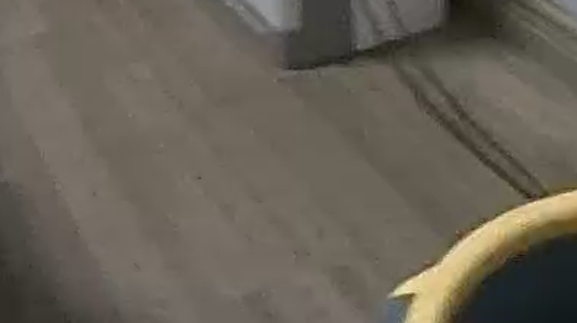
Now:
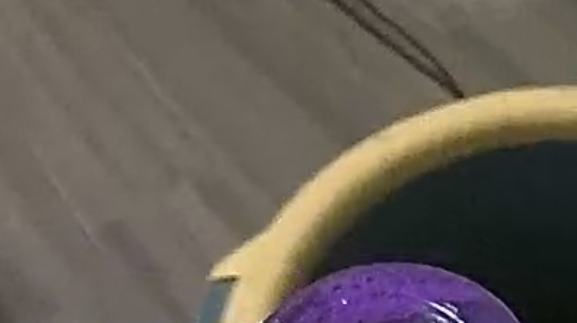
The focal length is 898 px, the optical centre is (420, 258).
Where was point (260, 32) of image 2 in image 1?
[383, 149]
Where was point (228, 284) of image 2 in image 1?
[406, 295]
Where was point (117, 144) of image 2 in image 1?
[256, 229]
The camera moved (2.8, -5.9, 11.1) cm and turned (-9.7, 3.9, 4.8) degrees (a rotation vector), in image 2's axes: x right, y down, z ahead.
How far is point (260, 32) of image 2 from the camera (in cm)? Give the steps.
In image 1: (383, 149)
Lens distortion: too large to triangulate
Depth: about 78.7 cm
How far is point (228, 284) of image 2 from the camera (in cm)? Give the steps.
In image 1: (406, 295)
Lens distortion: small
Without the rotation = (406, 295) rotated by (9.7, -3.9, -4.8) degrees = (341, 146)
Disparity in y = 146 - 284 = -138 px
Pixels from centre = 146 - 258 = -112 px
Depth = (focal length * move down - pixels from centre * move ahead) / disparity = (898 * (-5.9) - (-112) * 11.1) / (-138) = (-5298.2 - (-1243.2)) / (-138) = -4055 / (-138) = 29.4 cm
